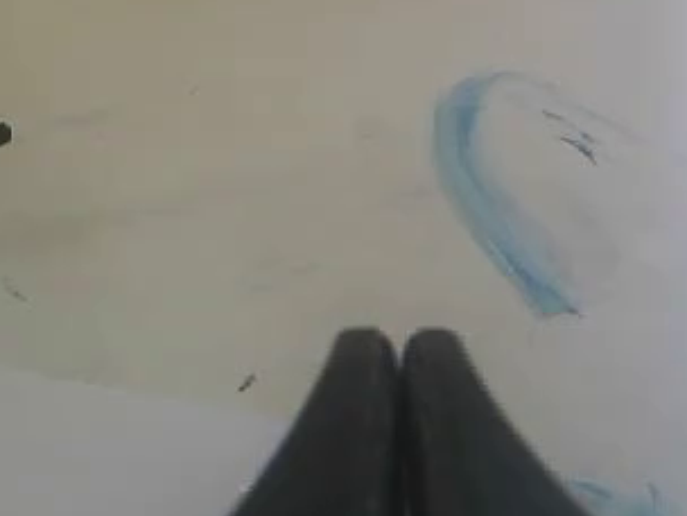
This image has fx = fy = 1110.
Compared with the surface at (541, 41), is the surface at (240, 365) farther from the camera? (yes/no)
Answer: no
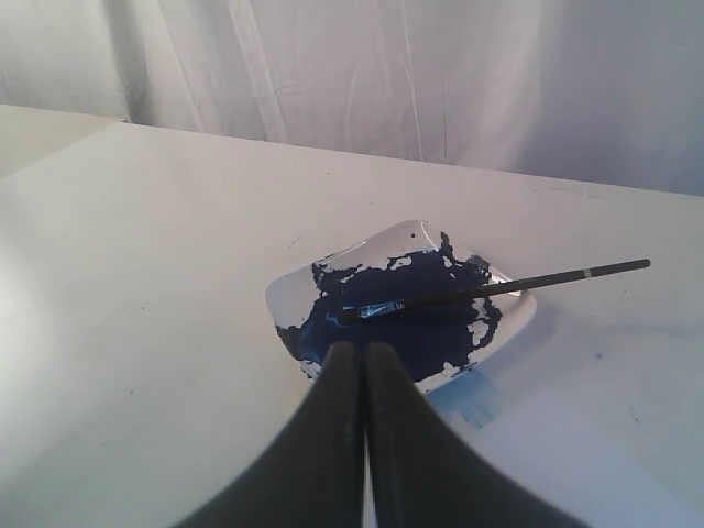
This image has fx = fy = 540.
Compared with the surface at (200, 85), is the surface at (391, 99) farther from the camera? (yes/no)
Answer: no
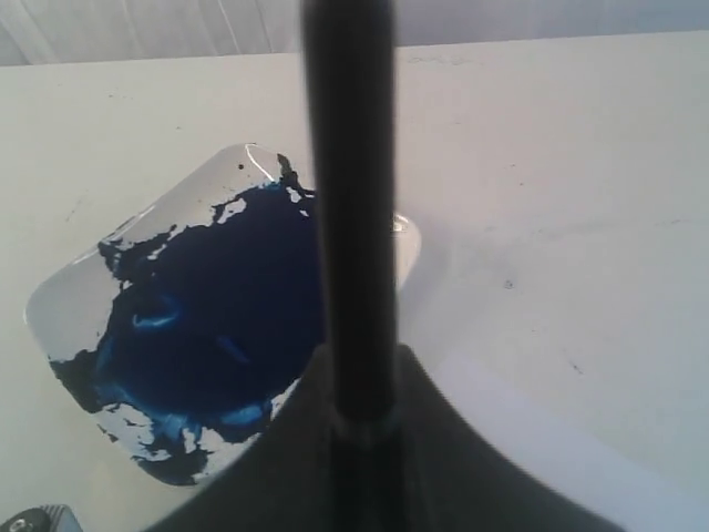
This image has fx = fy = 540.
Compared with the surface at (537, 308), is the surface at (297, 261) farther from the camera? (yes/no)
Answer: yes
